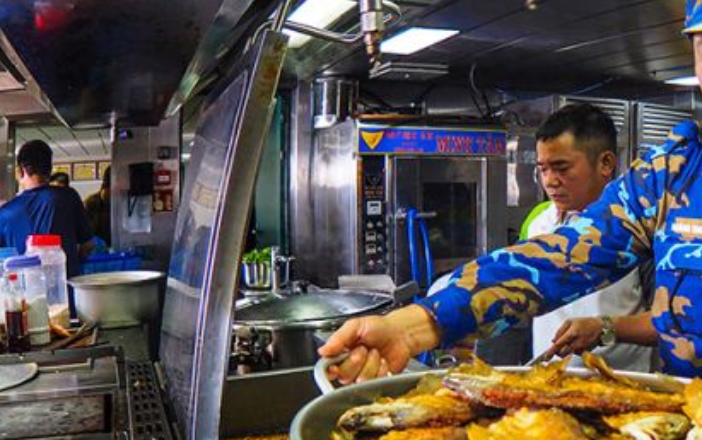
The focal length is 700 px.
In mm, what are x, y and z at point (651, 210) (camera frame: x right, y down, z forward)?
(980, -28, 2179)

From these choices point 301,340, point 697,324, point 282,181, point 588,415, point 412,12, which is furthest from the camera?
point 282,181

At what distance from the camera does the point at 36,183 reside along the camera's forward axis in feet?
21.0

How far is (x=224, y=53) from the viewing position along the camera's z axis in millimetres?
4459

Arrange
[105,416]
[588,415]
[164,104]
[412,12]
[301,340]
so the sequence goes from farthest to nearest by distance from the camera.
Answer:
[164,104]
[412,12]
[301,340]
[105,416]
[588,415]

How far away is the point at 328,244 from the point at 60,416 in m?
6.47

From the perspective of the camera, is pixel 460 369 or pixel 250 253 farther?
pixel 250 253

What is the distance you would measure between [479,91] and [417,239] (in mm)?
1927

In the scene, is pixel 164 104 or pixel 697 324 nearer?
pixel 697 324

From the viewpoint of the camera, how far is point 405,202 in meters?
8.27

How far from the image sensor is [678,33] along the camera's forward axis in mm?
5402

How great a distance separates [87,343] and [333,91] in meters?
5.03

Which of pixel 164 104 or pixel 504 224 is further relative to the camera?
pixel 504 224

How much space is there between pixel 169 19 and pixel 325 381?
2151mm

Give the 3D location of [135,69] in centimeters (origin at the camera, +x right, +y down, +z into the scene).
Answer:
(-123, -86, 429)

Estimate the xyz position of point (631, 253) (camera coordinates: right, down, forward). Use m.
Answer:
(0.93, 0.11, 2.21)

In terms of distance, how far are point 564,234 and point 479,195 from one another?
648 cm

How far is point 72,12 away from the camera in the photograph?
289 centimetres

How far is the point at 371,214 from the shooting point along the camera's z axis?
8.21 m

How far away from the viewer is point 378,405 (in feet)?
3.70

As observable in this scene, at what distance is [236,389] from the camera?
2511 millimetres

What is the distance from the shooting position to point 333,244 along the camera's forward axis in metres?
8.73

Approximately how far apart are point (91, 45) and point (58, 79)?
1.17 metres
